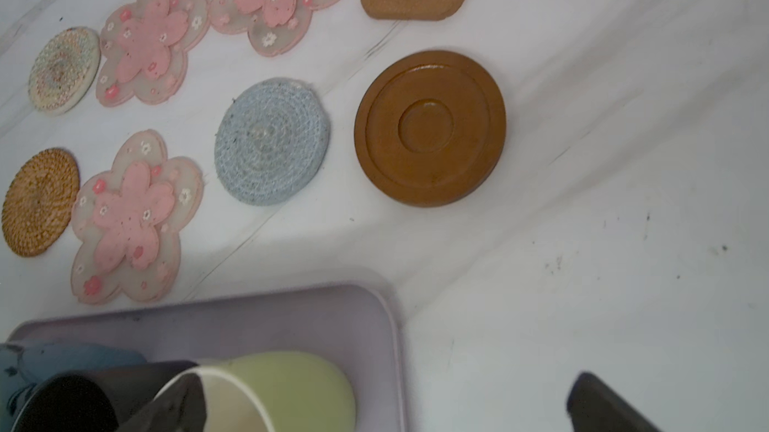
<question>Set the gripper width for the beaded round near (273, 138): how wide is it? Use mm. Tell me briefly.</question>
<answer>My estimate is 105 millimeters.</answer>
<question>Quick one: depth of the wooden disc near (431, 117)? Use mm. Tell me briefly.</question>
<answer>I'd estimate 268 millimeters.</answer>
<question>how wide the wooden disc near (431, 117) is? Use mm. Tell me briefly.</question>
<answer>About 108 millimeters across.</answer>
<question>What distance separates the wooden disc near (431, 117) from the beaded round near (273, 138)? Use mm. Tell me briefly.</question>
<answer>Somewhere around 133 millimeters.</answer>
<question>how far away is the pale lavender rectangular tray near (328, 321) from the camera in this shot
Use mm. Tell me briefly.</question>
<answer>Maybe 258 millimeters.</answer>
